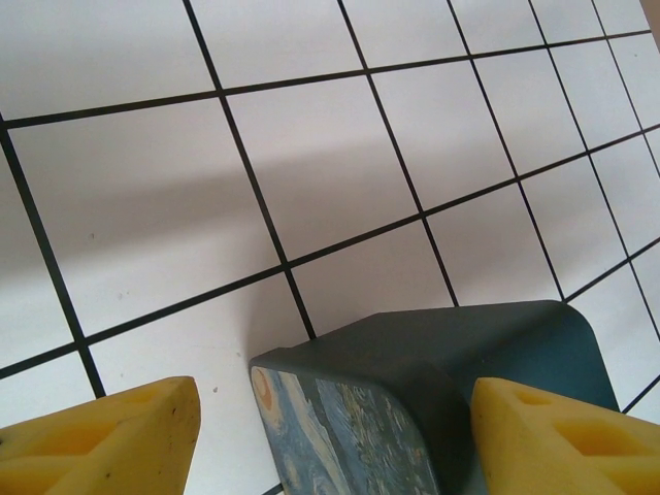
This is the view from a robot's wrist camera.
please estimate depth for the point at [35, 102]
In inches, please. The camera is 7.1 inches from the point at [35, 102].
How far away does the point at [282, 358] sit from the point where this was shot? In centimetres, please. Maybe 17.0 centimetres.
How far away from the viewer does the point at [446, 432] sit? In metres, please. Maybe 0.083 metres.
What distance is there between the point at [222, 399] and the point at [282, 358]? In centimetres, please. Approximately 4.8 centimetres.
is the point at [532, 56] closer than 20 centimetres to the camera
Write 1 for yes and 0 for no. 0
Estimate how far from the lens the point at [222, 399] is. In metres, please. About 0.194 metres.
